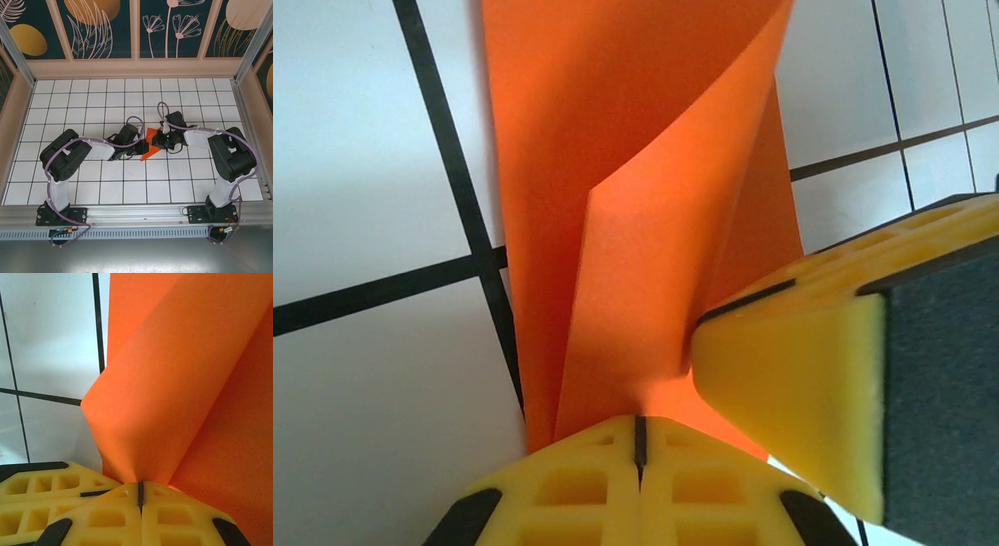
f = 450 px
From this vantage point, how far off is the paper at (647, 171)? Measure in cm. 8.0 cm.
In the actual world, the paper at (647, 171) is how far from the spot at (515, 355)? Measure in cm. 4.2 cm.
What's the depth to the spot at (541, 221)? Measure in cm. 8.8 cm.
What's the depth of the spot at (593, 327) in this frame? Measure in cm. 8.5 cm.
